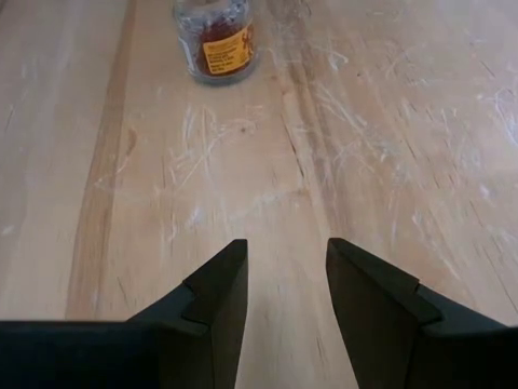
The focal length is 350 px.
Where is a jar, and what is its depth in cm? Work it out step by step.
Pixel: (215, 21)
Opposite edges: (180, 42), (253, 42)
Apparent size = 253 - 180 = 73 px
Physical size ≈ 3.9 cm
Depth = focal length · physical size / apparent size = 350 · 3.9 / 73 = 18.7 cm
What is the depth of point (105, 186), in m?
0.17
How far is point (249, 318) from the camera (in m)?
0.12
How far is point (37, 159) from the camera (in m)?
0.19
